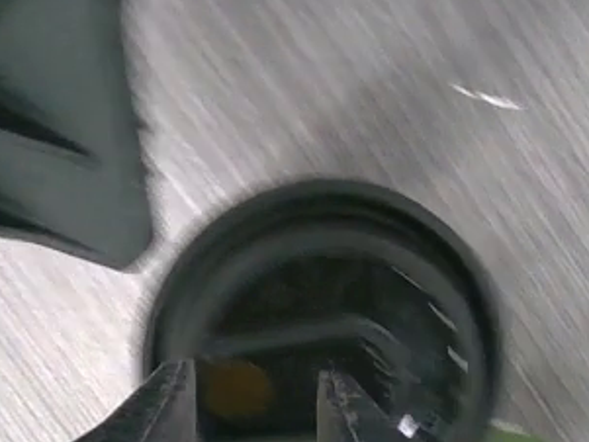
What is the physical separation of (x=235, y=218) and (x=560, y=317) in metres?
0.17

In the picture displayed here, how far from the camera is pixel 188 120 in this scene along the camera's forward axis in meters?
0.29

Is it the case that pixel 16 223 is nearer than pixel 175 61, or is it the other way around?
pixel 16 223

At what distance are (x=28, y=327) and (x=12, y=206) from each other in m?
0.16

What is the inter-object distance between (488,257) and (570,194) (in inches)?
1.44

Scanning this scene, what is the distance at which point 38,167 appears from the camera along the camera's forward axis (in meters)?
0.15

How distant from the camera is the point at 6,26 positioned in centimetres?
12.8

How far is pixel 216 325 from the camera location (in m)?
0.17

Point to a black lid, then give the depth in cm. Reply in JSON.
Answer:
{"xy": [323, 345], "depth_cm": 17.1}

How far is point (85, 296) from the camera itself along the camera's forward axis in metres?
0.30

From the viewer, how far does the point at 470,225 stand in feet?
0.94

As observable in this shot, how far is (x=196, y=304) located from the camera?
0.17 meters

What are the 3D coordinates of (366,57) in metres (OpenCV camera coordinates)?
(0.026, -0.058, 0.283)

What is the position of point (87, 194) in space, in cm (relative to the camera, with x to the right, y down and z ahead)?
(-4.3, -0.5, 15.8)

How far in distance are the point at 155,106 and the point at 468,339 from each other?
0.16m

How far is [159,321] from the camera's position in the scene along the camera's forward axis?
177mm

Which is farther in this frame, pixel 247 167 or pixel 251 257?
pixel 247 167

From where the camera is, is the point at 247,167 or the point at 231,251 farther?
the point at 247,167
